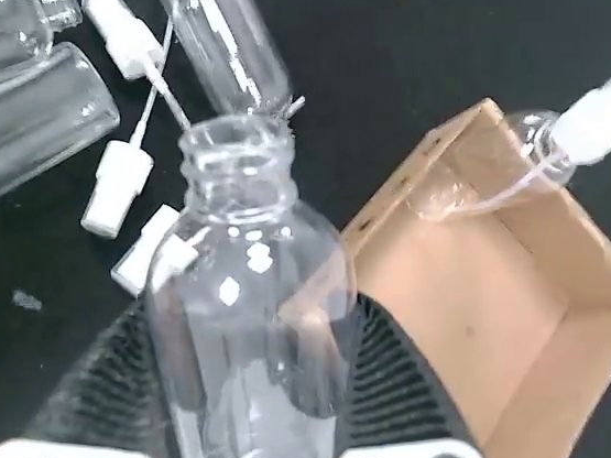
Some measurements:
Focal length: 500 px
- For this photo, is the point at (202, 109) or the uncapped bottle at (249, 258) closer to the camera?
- The uncapped bottle at (249, 258), I think.
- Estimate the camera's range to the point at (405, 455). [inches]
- Around 3.1 inches.
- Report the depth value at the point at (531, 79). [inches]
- It's 13.8 inches away.
